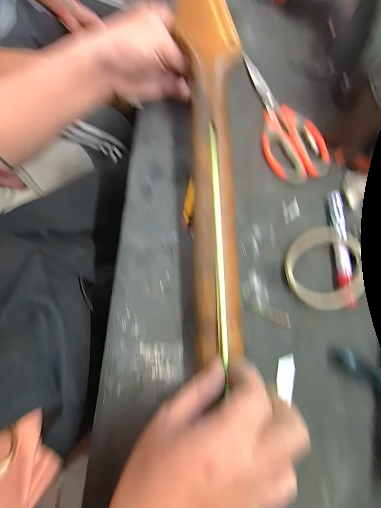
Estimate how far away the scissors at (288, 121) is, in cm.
32.5
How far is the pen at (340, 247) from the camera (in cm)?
28.5
